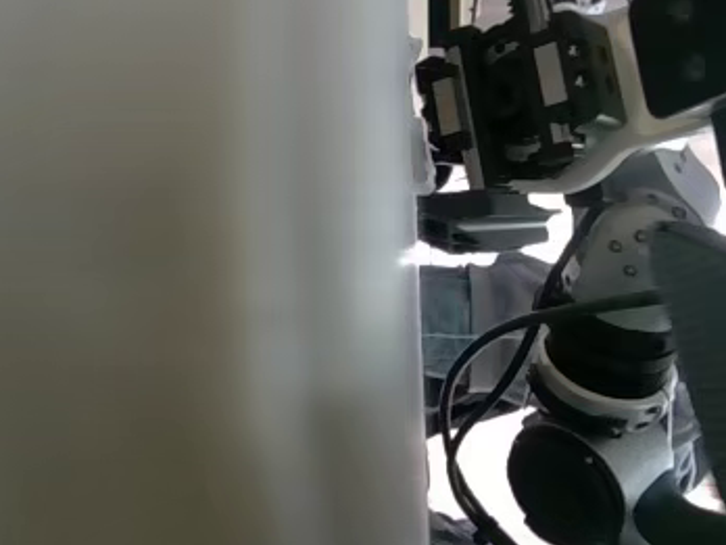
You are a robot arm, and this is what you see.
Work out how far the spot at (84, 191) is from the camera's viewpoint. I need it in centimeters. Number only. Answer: 7.2
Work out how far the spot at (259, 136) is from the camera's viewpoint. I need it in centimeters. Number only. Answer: 7.8
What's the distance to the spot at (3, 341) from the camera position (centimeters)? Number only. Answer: 7.1
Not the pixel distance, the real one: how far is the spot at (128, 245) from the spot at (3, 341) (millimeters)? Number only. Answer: 13
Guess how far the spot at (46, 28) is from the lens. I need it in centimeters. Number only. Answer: 7.1
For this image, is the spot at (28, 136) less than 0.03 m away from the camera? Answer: no
